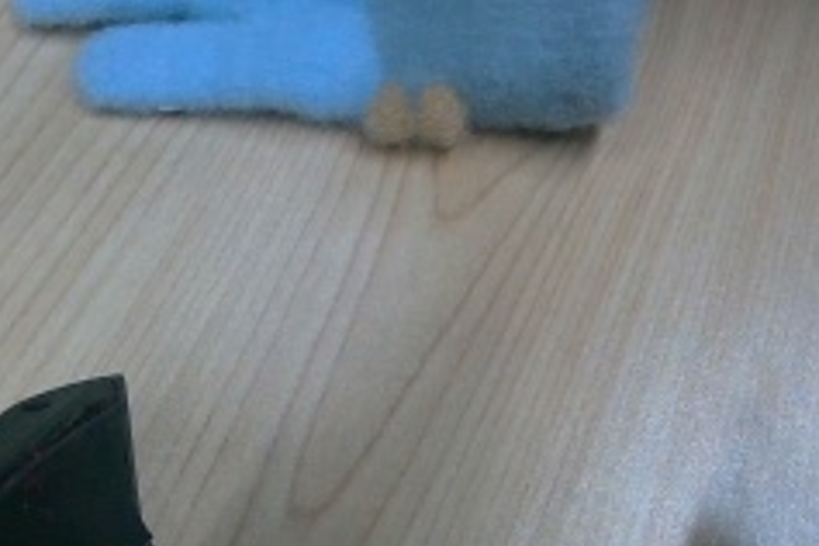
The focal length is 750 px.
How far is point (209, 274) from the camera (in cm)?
12.8
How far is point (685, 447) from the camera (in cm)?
11.4
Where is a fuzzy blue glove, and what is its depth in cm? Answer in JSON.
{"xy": [423, 53], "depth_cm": 13.2}
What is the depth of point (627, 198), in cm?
13.6
